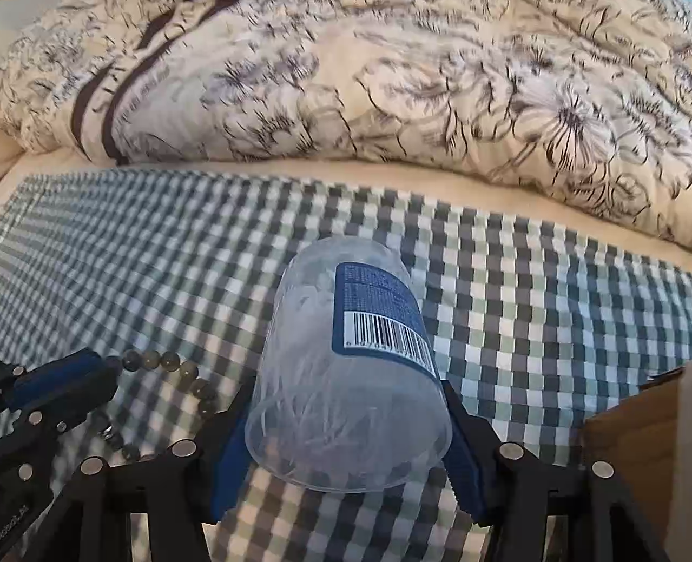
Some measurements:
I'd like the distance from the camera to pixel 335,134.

22.8 centimeters

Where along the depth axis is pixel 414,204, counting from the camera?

22.0 centimeters

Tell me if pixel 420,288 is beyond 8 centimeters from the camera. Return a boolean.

true

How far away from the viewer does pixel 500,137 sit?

19.1 centimeters

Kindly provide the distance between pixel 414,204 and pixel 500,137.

7.7 centimeters

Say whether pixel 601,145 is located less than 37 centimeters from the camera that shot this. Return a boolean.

true

